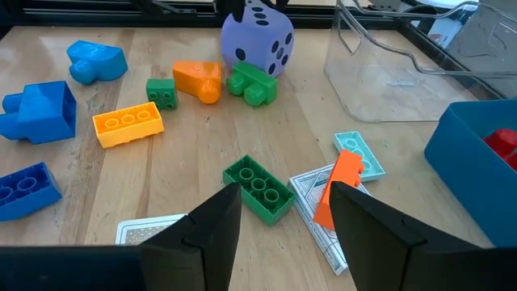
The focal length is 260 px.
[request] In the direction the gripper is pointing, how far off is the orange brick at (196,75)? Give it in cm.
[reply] 24.1 centimetres
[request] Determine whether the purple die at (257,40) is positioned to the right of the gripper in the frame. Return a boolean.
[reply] false
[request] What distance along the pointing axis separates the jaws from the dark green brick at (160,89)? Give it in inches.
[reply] 8.2 inches
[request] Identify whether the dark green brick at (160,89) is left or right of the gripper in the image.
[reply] left
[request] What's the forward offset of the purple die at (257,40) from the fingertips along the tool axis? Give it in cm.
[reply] 26.7 centimetres
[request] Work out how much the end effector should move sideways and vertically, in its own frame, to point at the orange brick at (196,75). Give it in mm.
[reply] left: 91 millimetres; up: 25 millimetres
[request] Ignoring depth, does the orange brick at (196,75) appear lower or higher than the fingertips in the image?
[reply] higher
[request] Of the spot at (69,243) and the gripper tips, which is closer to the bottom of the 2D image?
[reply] the spot at (69,243)
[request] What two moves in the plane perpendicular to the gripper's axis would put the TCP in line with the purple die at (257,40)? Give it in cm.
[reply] left: 1.5 centimetres; up: 6.7 centimetres
